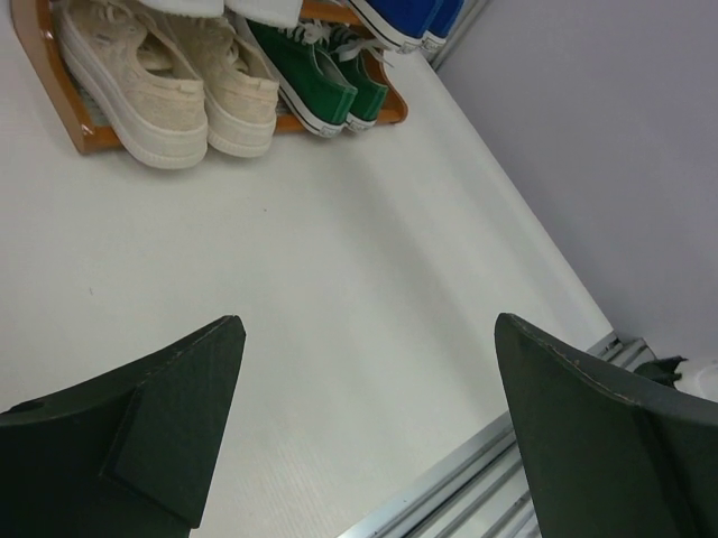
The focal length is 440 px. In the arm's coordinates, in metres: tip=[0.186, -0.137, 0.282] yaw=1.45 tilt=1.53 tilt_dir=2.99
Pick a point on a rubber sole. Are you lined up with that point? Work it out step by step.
Rubber sole: pixel (155, 146)
Where the gripper would land if lowered vertically: (196, 479)
Offset right in the picture ≈ -0.115 m
Offset up in the picture ≈ 0.266 m
Picture right, in the arm's axes = (cos(yaw), sin(yaw)) = (cos(1.45), sin(1.45)) = (0.121, 0.993)
Picture up, in the arm's axes = (-sin(yaw), cos(yaw)) = (-0.993, 0.121)
Move = offset right × picture right + offset up × picture up = -0.115 × (0.121, 0.993) + 0.266 × (-0.993, 0.121) = (-0.278, -0.082) m
Target = tip + move = (0.186, -0.137) + (-0.278, -0.082) = (-0.092, -0.219) m
Length of the move = √((-0.278)² + (-0.082)²) = 0.290 m
Lined up (within 0.02 m)? 0.290 ≥ 0.02, so no
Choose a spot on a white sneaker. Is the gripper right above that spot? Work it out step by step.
White sneaker: pixel (118, 55)
Where the gripper would land if lowered vertically: (196, 479)
Offset right in the picture ≈ -0.167 m
Offset up in the picture ≈ 0.317 m
Picture right, in the arm's axes = (cos(yaw), sin(yaw)) = (cos(1.45), sin(1.45)) = (0.121, 0.993)
Picture up, in the arm's axes = (-sin(yaw), cos(yaw)) = (-0.993, 0.121)
Move = offset right × picture right + offset up × picture up = -0.167 × (0.121, 0.993) + 0.317 × (-0.993, 0.121) = (-0.335, -0.127) m
Target = tip + move = (0.186, -0.137) + (-0.335, -0.127) = (-0.149, -0.264) m
Length of the move = √((-0.335)² + (-0.127)²) = 0.358 m
Lined up (within 0.02 m)? 0.358 ≥ 0.02, so no
